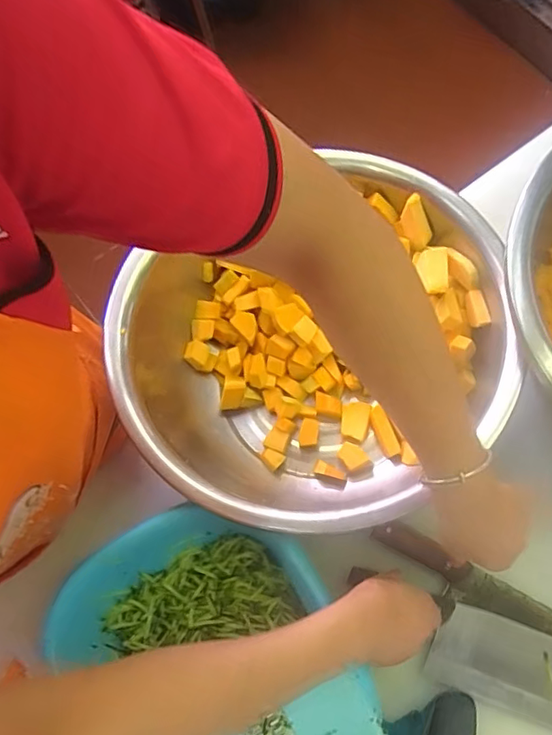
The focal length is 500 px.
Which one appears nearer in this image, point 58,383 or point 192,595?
point 58,383

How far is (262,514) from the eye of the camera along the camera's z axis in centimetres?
47.3

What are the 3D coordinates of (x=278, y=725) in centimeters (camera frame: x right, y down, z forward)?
(0.0, 31.7, 40.1)

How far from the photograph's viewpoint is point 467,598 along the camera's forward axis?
513 millimetres

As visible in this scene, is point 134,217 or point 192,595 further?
point 192,595

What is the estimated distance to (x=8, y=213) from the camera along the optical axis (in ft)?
0.82

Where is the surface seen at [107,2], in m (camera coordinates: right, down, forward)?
(-0.062, -0.138, 0.244)

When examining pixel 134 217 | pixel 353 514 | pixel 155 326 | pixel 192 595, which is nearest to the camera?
pixel 134 217

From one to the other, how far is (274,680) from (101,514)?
363 millimetres

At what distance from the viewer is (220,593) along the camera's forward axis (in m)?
0.53

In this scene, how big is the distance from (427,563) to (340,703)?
19.2 cm

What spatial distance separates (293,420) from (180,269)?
23.4cm

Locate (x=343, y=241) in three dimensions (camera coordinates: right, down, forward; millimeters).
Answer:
(44, -73, 325)

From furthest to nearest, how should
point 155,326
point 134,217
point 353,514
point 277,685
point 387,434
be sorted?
point 155,326 > point 387,434 > point 353,514 > point 277,685 > point 134,217

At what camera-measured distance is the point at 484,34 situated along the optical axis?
6.397 feet

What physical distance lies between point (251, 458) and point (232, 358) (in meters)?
0.13

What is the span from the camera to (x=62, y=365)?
326 mm

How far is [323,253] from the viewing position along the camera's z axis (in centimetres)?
32.3

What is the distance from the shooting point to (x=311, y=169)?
31.4 cm

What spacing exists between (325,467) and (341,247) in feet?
1.14

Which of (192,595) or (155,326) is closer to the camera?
(192,595)

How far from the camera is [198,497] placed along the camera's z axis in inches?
19.17

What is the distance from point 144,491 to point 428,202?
1.613 ft
